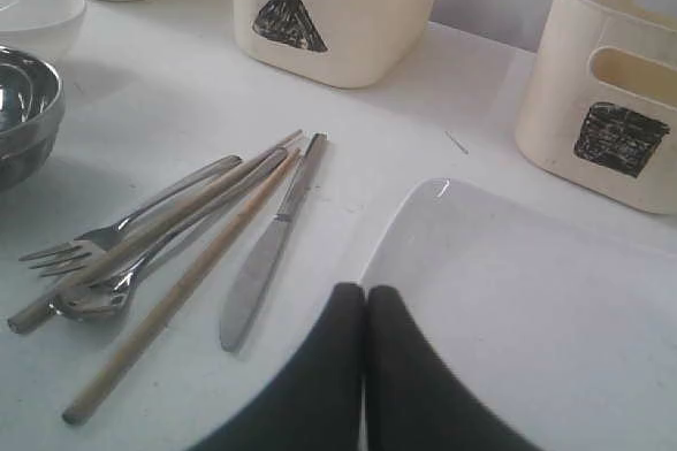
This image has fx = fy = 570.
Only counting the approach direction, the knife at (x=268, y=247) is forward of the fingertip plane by 23 centimeters.
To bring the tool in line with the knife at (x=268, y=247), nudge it left.
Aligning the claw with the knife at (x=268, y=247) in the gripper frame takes 6 centimeters to the left and 10 centimeters down.
